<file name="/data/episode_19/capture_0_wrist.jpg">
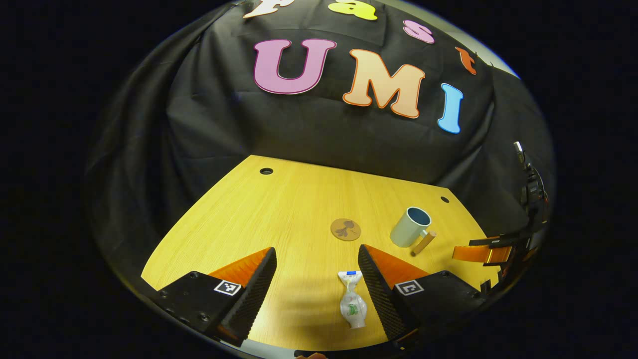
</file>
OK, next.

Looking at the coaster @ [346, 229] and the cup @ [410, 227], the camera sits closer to the cup.
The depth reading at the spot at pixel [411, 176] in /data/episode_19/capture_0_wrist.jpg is 27.6 inches.
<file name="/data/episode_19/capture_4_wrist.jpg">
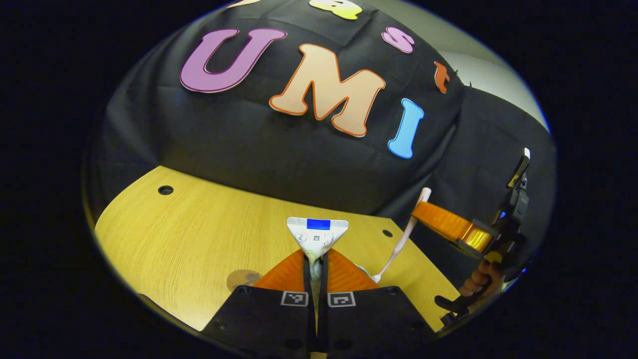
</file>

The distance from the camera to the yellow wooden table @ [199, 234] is 10.3 inches.
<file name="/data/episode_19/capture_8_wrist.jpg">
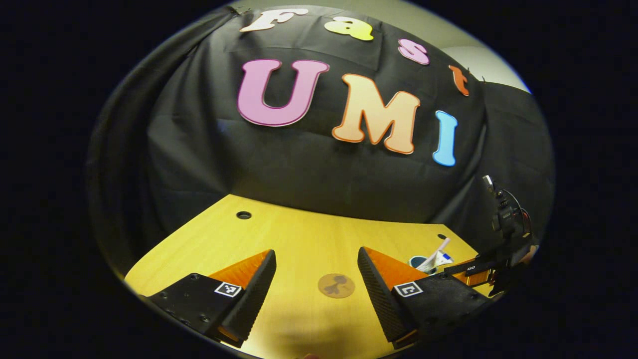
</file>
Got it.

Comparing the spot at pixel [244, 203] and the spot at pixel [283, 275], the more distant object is the spot at pixel [244, 203].
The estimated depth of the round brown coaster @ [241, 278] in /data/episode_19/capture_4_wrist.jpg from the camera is 8.7 inches.
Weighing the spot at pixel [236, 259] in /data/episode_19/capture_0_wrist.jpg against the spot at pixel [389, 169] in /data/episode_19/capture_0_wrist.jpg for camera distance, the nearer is the spot at pixel [236, 259] in /data/episode_19/capture_0_wrist.jpg.
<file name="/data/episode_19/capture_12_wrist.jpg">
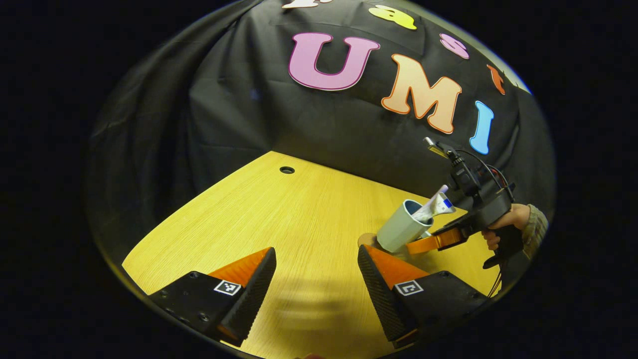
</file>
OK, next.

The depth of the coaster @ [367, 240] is 13.2 inches.
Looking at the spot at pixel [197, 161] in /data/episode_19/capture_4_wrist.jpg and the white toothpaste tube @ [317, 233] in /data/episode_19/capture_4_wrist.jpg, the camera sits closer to the white toothpaste tube @ [317, 233] in /data/episode_19/capture_4_wrist.jpg.
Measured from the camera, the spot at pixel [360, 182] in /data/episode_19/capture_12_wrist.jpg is 24.0 inches away.
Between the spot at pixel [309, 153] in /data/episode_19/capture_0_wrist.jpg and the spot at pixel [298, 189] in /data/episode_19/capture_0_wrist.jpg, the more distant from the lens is the spot at pixel [309, 153] in /data/episode_19/capture_0_wrist.jpg.
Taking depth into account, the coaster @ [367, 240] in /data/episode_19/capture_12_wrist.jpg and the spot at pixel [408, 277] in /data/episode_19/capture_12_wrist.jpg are 10.8 inches apart.
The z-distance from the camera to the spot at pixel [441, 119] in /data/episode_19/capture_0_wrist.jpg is 19.7 inches.
